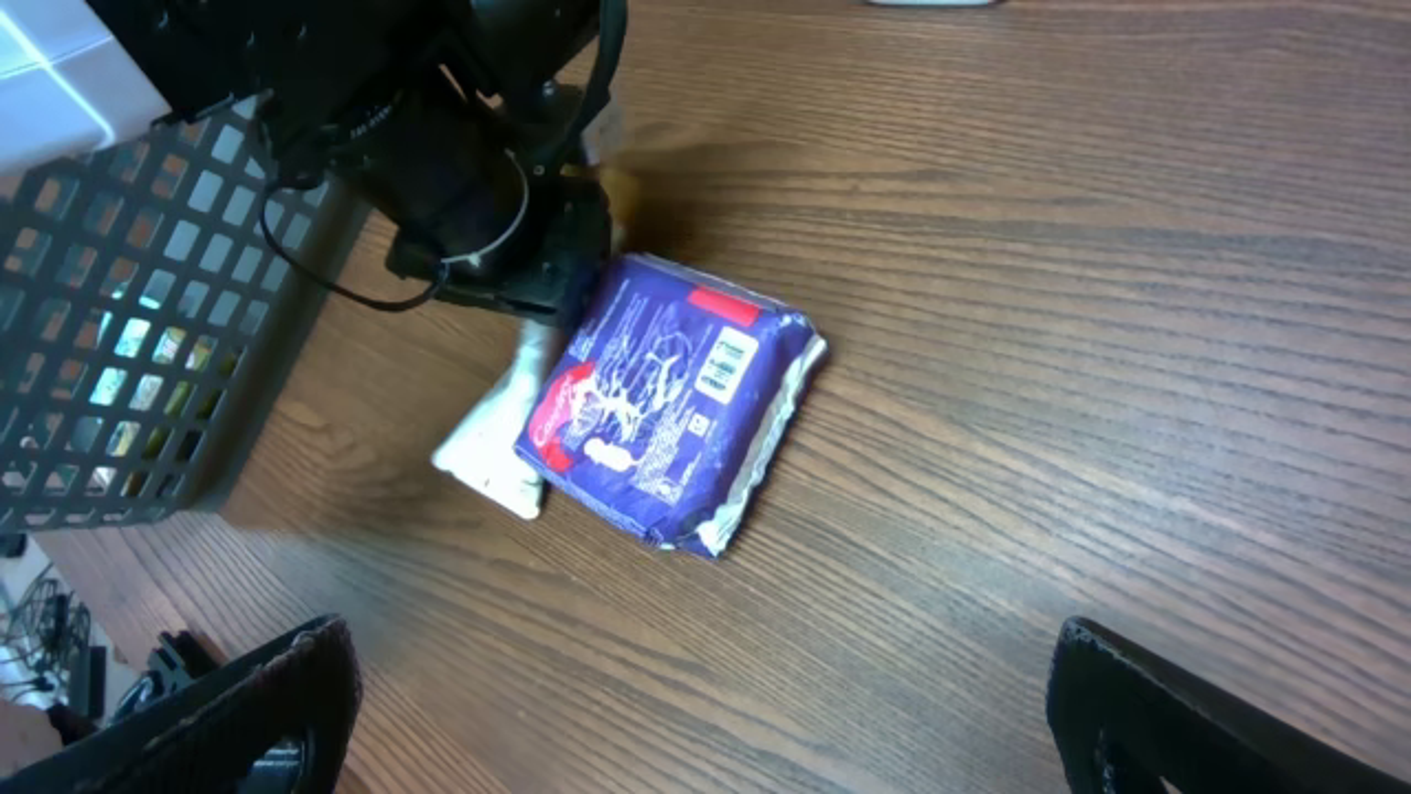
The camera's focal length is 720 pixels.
width of the purple packet: 12.0 cm
the white barcode camera depth: 33.4 cm
